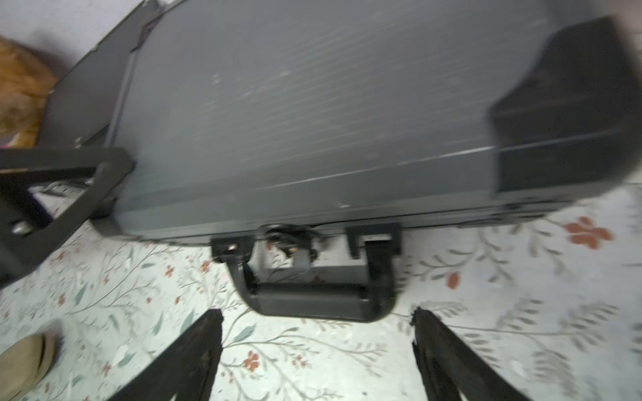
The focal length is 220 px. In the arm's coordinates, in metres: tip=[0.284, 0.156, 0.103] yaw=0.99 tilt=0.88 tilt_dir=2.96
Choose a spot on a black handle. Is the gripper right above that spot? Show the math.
Black handle: at (359, 302)
Going straight down, the gripper lands at: (361, 307)
Error right in the image ≈ -0.002 m
Error up in the image ≈ 0.003 m
Image right, in the arm's axes = (cos(yaw), sin(yaw)) = (cos(0.99), sin(0.99)) = (0.549, 0.836)
Image up, in the arm's axes = (-sin(yaw), cos(yaw)) = (-0.836, 0.549)
Move = error right × image right + error up × image up = -0.002 × (0.549, 0.836) + 0.003 × (-0.836, 0.549) = (-0.004, 0.000) m
Goal = tip + move = (0.284, 0.156) + (-0.004, 0.000) = (0.280, 0.156) m
Distance to move = √((-0.004)² + 0.000²) = 0.004 m
Lined up (within 0.02 m)? 0.004 < 0.02, so yes
